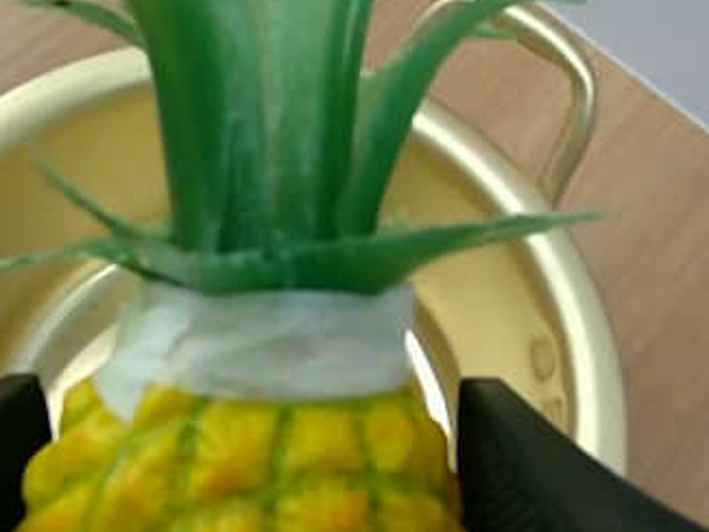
I need the actual distance from the surface at (616, 424) to the surface at (673, 188), not the on-screen one. Reply in plain English.
The distance separating the surface at (616, 424) and the surface at (673, 188) is roughly 14.8 cm.
Can you estimate how far the surface at (511, 461) is from the surface at (555, 509)? Reply in plain English.
From the surface at (555, 509) to the surface at (511, 461) it is 1.4 cm.
Find the depth of the surface at (491, 454). Reply in plain English.
The surface at (491, 454) sits 10.6 cm from the camera.
Please tell me the depth of the surface at (241, 424) as seen from the camera. Reply in plain English.
By my estimate, the surface at (241, 424) is 9.4 cm from the camera.
Between the surface at (511, 461) and the surface at (673, 188), how much farther out is the latter? Reply in plain English.
The additional distance from the camera to the surface at (673, 188), beyond the surface at (511, 461), is 20.0 cm.
what depth is the surface at (345, 347) at
Reply in plain English.
Along the camera's viewing axis, the surface at (345, 347) is 10.0 cm out.
